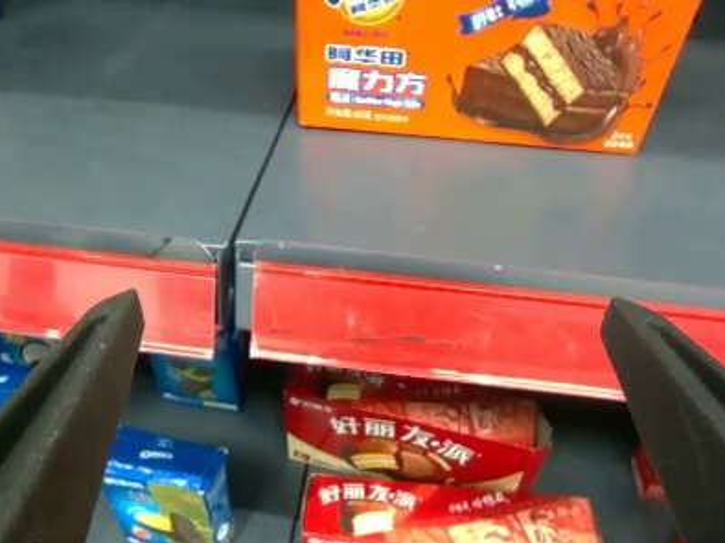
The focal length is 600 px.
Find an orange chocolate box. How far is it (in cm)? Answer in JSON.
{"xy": [403, 429], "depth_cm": 50.6}
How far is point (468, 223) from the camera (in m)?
0.227
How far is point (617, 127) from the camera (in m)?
0.258
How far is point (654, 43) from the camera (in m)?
0.232
